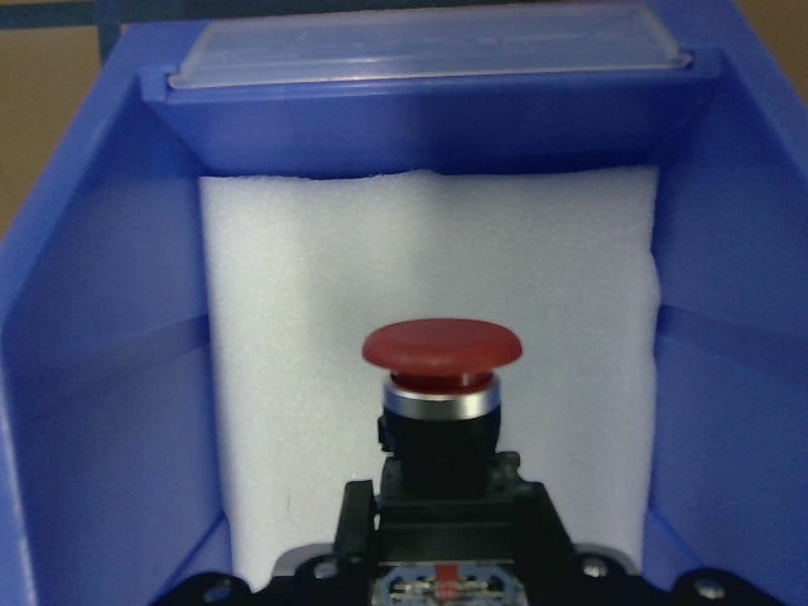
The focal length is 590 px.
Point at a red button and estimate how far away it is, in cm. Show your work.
Pixel: (436, 354)
Opposite edges: (364, 356), (519, 356)
Apparent span = 519 - 364 = 155 px
True span ≈ 3.8 cm
Depth = focal length × true span / apparent span = 590 × 3.8 / 155 = 14.5 cm
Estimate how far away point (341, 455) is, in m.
0.234
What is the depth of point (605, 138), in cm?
20.2
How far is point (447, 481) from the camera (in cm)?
13.8
